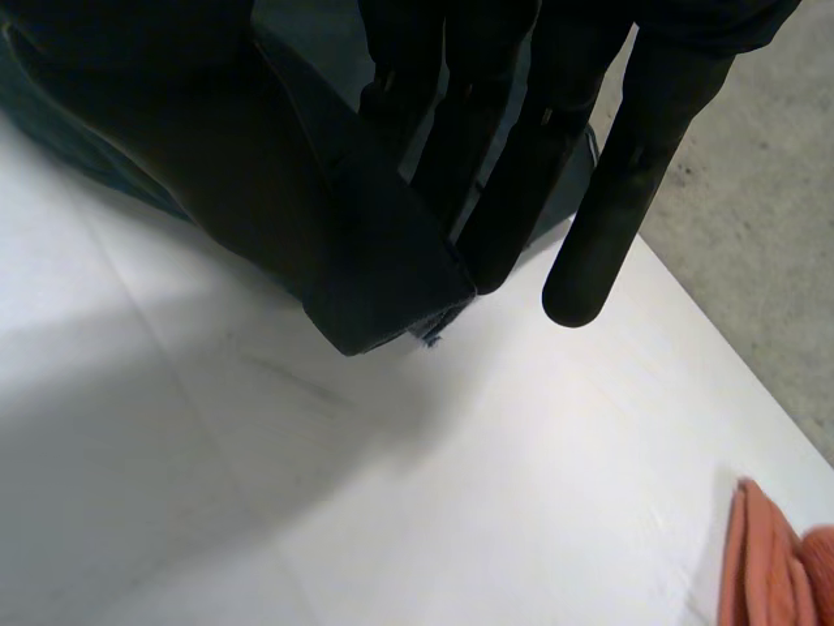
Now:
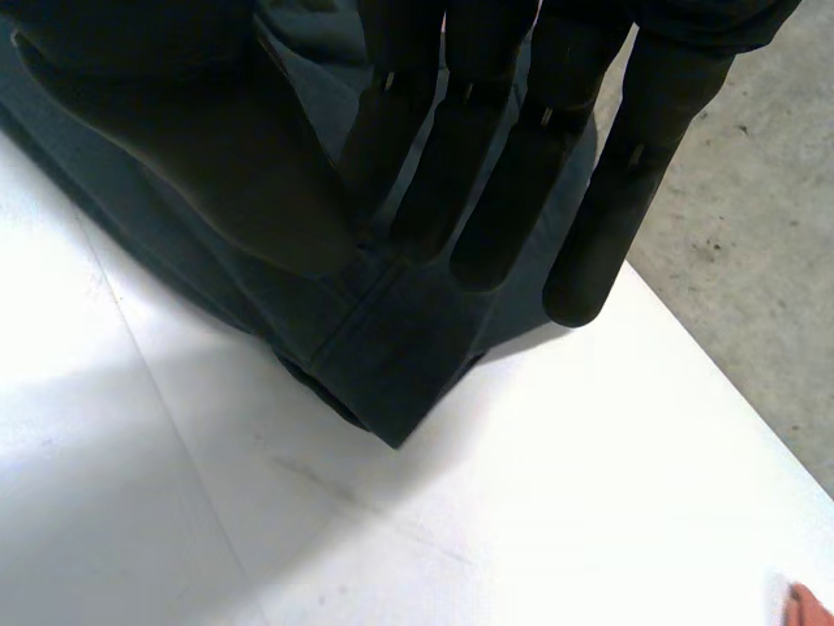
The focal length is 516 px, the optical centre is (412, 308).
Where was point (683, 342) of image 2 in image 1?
[652, 266]
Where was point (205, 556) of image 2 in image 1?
[186, 443]
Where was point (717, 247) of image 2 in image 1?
[688, 171]
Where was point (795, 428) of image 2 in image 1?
[754, 346]
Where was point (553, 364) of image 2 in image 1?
[524, 281]
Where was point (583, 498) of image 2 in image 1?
[551, 402]
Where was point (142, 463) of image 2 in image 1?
[118, 359]
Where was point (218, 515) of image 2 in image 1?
[196, 408]
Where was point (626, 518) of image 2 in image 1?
[592, 420]
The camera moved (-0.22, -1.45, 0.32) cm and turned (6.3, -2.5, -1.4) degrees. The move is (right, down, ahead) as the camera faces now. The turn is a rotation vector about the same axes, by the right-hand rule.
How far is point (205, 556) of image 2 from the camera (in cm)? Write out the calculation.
Match in image 1: (186, 443)
Lens distortion: small
With the camera's turn undone = (186, 443) rotated by (-6.3, 2.5, 1.4) degrees = (201, 497)
Disparity in y = 497 - 556 = -59 px
Pixels from centre = 497 - 308 = 189 px
Depth = (focal length · move down - pixels from centre · move ahead) / disparity = (516 · (-1.45) - 189 · 0.32) / (-59) = (-748.2 - 60.48) / (-59) = -808.68 / (-59) = 13.7 cm
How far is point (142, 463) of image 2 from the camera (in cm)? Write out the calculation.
Match in image 1: (118, 359)
Lens distortion: small
With the camera's turn undone = (118, 359) rotated by (-6.3, 2.5, 1.4) degrees = (141, 408)
Disparity in y = 408 - 463 = -55 px
Pixels from centre = 408 - 308 = 100 px
Depth = (focal length · move down - pixels from centre · move ahead) / disparity = (516 · (-1.45) - 100 · 0.32) / (-55) = (-748.2 - 32) / (-55) = -780.2 / (-55) = 14.2 cm
